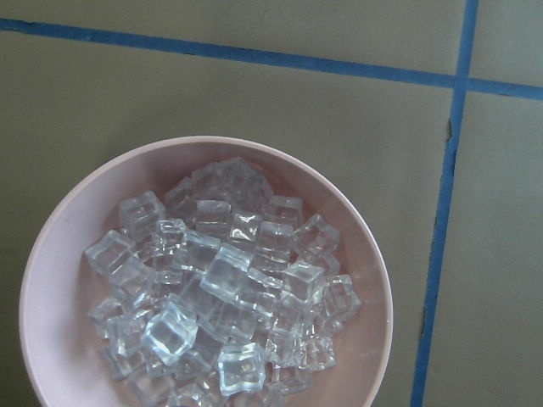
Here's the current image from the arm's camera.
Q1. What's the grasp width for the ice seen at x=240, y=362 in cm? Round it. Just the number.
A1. 3

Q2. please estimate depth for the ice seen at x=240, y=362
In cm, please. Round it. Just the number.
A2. 25

